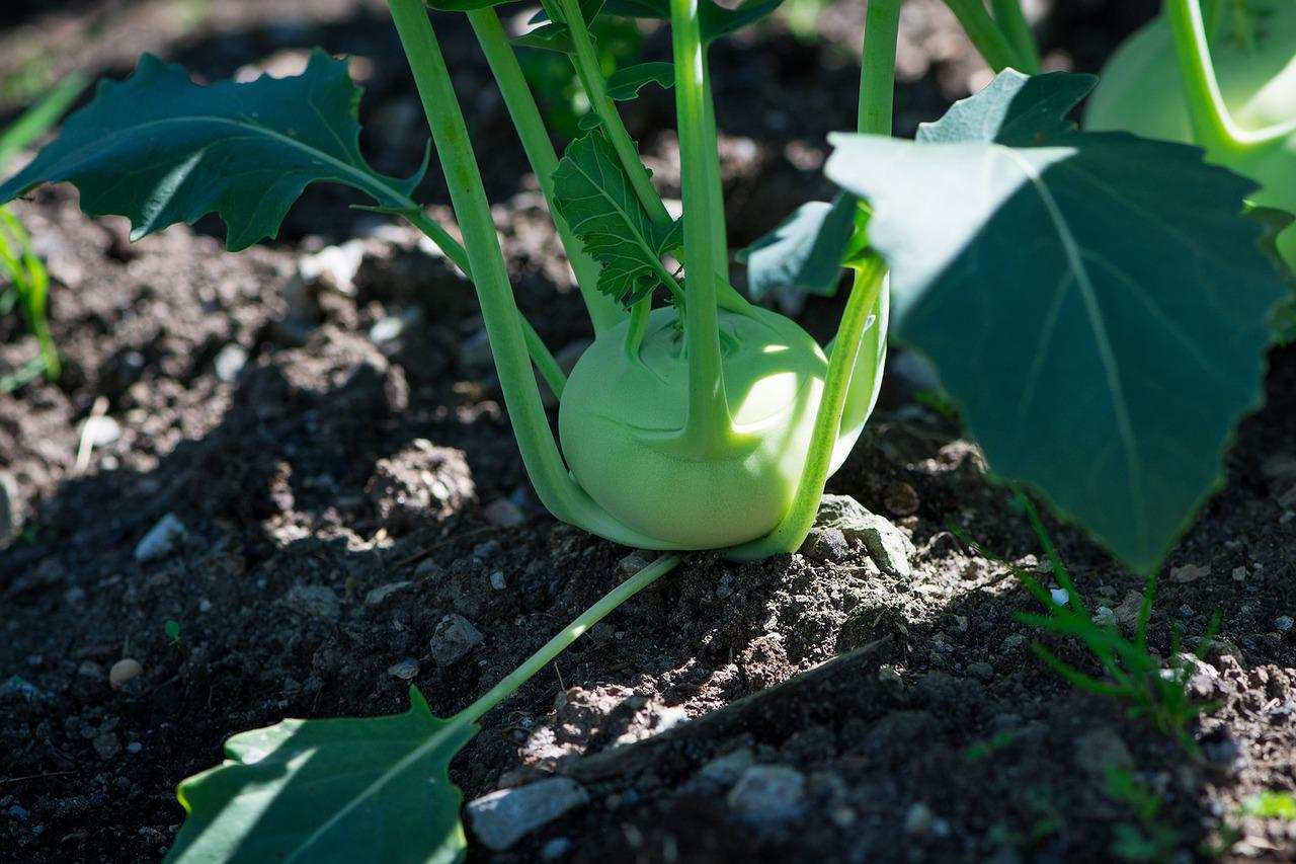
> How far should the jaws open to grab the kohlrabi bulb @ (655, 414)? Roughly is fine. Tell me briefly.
Around 3 inches across.
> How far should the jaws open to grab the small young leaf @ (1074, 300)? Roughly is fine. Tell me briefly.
Around 4 inches across.
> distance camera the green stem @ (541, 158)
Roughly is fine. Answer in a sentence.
The camera is 22 inches from the green stem @ (541, 158).
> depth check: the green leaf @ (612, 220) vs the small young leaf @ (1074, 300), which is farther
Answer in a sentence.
The green leaf is deeper.
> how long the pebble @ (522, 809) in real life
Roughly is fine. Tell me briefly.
Roughly 1 inch at its longest.
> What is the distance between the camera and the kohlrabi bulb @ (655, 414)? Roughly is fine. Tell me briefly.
About 20 inches from the camera.
